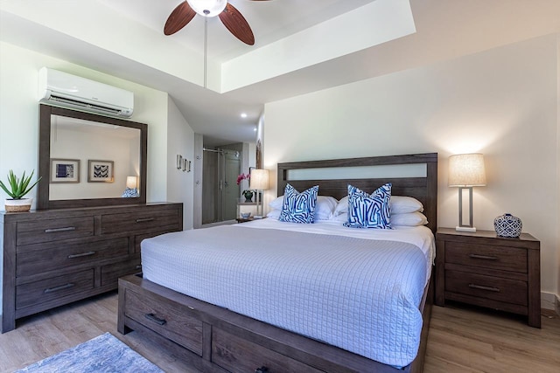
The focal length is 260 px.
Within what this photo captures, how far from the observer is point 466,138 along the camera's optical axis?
267 centimetres

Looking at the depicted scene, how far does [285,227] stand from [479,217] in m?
1.92

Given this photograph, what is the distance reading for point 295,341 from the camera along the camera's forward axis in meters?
1.15

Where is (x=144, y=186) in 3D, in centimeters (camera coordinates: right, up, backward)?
(-171, 0, -335)

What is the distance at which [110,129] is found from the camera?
3.06 metres

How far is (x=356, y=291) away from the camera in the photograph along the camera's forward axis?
42.4 inches

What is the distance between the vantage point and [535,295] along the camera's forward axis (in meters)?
2.02

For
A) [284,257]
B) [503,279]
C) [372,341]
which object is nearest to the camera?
[372,341]

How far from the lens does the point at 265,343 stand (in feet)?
3.93

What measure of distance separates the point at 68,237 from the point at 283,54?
9.16 feet

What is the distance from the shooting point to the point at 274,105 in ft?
13.2

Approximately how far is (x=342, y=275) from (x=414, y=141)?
7.70 feet

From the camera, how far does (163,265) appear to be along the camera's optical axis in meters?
1.74

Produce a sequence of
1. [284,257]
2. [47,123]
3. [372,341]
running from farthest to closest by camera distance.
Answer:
[47,123] > [284,257] > [372,341]

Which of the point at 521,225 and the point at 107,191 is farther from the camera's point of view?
the point at 107,191

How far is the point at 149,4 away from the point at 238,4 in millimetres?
799

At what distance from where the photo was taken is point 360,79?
321 cm

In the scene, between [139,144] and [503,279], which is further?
[139,144]

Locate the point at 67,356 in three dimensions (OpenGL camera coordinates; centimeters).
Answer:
(-133, -107, -166)

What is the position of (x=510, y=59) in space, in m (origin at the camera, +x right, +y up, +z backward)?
(2.16, 1.19, -2.47)

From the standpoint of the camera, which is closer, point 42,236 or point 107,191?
point 42,236

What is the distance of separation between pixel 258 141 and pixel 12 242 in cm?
396

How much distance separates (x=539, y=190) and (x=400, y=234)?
145 cm
